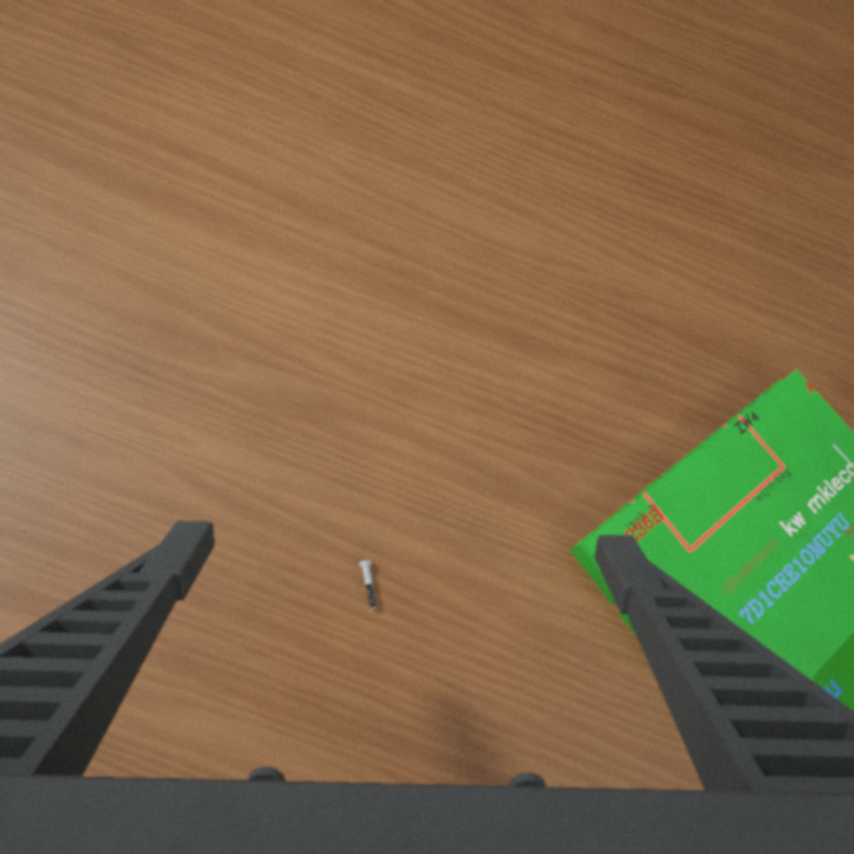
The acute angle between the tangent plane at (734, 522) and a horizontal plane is 0 deg.
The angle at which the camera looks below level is 67 deg.
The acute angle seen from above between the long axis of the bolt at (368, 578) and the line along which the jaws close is 76 deg.
